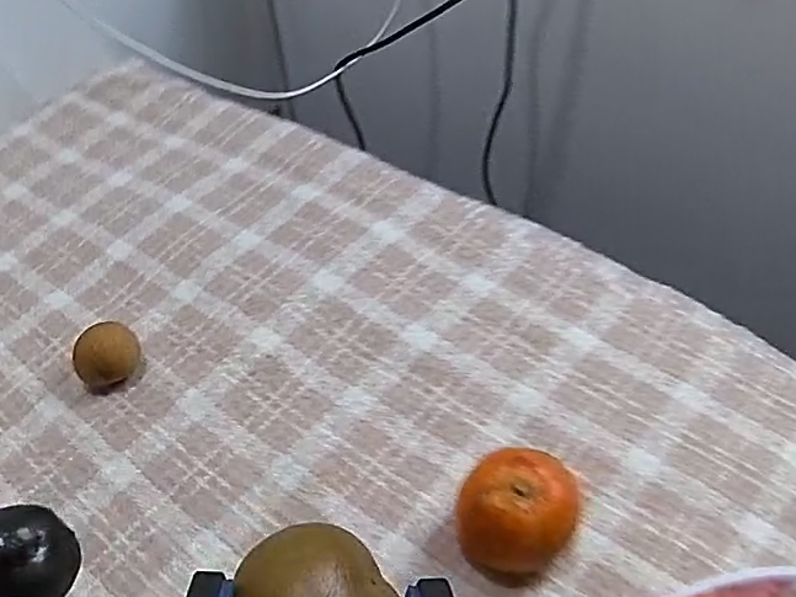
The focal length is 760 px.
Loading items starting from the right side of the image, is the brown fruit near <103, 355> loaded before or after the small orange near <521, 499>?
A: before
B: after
B: after
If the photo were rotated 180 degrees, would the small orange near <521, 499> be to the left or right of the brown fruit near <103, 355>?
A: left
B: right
A: left
